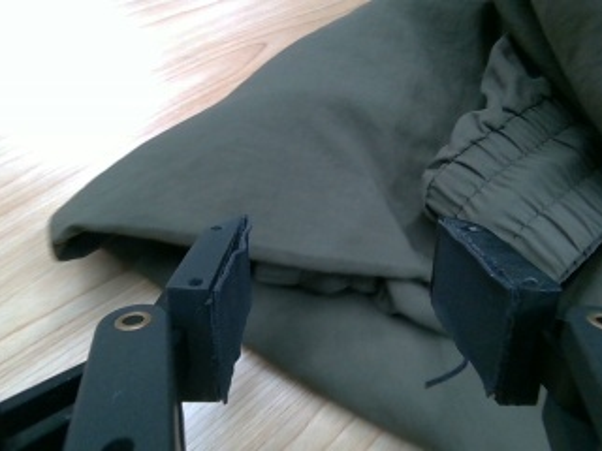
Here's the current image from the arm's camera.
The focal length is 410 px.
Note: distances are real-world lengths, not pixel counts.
The estimated distance from the spot at pixel (399, 275) to the spot at pixel (396, 198) is 3.4 centimeters.
From the spot at pixel (157, 277) to the spot at pixel (382, 369) it is 8.6 centimeters.
The spot at pixel (375, 119) appears at a camera distance of 15.4 centimeters.
The camera sees the spot at pixel (42, 173) at a depth of 17.4 centimeters.
Looking at the spot at pixel (46, 34) and the spot at pixel (399, 275), what sits nearer the lens is the spot at pixel (399, 275).
The spot at pixel (157, 277) is at a depth of 15.0 centimeters.
Measured in 3D, the distance from the spot at pixel (46, 34) to the spot at pixel (375, 119) is 18.9 centimeters.
